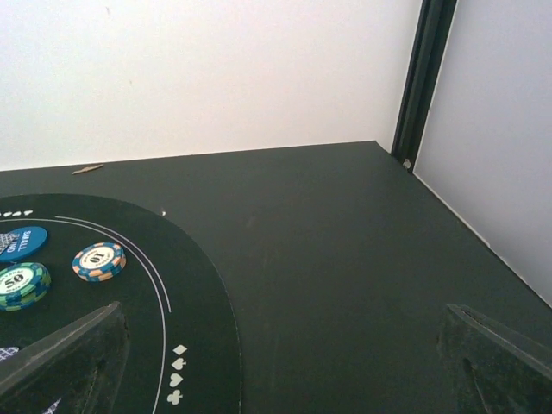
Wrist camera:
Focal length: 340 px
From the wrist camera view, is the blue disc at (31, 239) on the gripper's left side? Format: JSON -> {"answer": true}
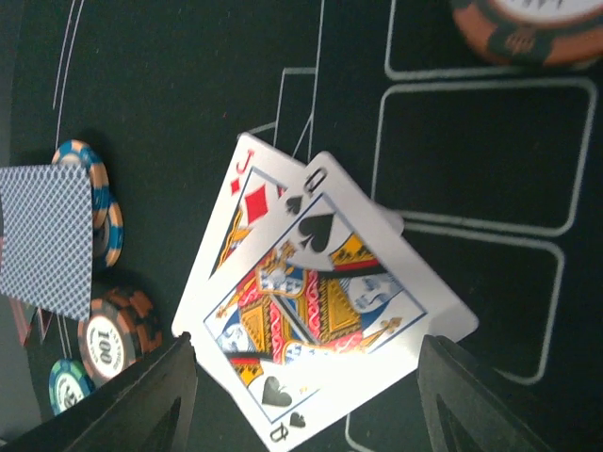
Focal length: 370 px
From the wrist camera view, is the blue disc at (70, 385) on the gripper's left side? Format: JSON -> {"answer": true}
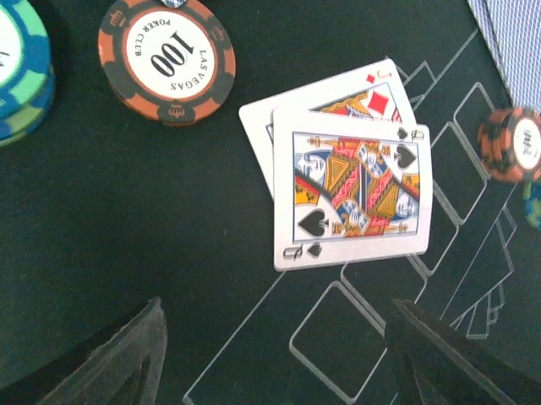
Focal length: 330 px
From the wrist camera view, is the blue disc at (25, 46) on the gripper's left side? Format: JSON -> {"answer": true}
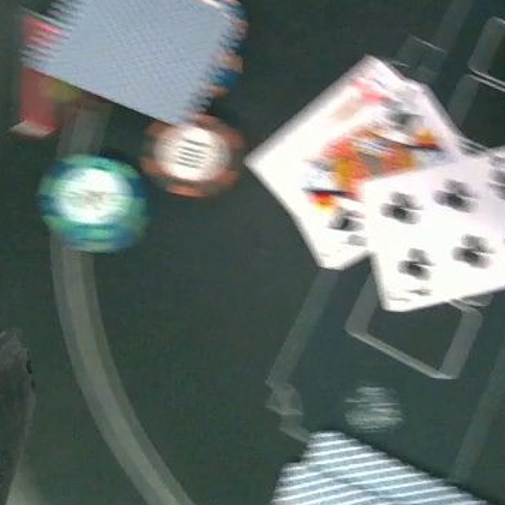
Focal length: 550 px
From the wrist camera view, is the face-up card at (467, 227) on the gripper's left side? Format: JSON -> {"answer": false}
